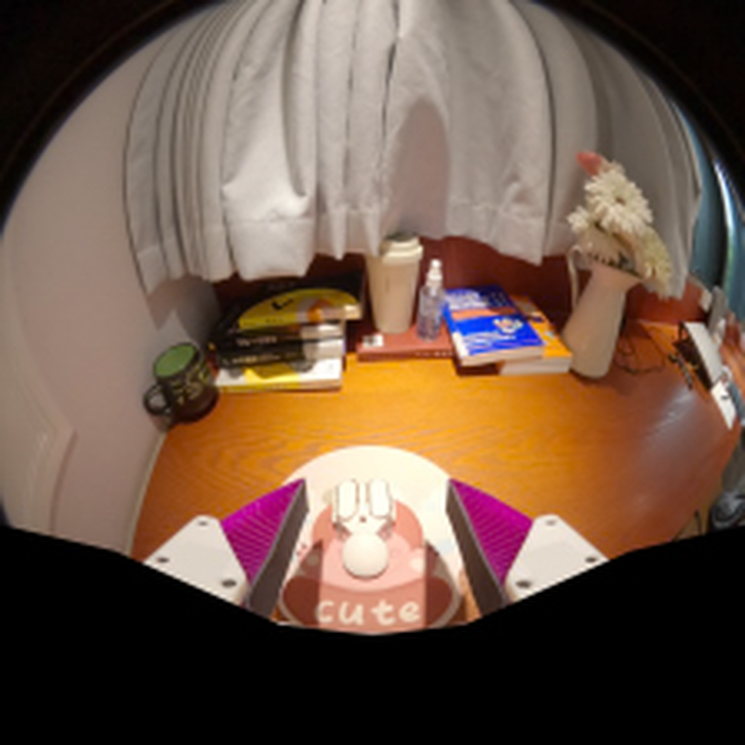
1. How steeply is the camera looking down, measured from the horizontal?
42 degrees
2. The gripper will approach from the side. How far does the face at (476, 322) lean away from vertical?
84 degrees
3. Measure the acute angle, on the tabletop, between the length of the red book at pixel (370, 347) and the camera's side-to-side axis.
2 degrees
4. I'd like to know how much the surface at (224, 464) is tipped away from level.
0 degrees
